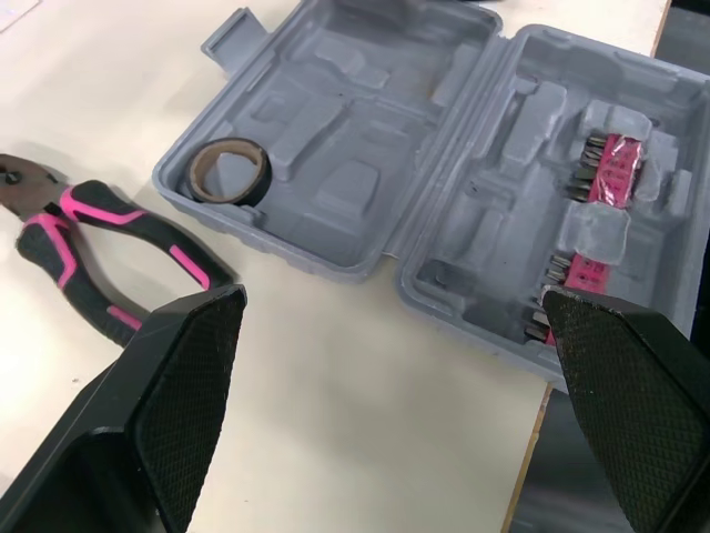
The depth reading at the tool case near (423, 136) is 23cm.
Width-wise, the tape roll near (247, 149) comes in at 4cm.
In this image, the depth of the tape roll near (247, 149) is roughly 22cm.
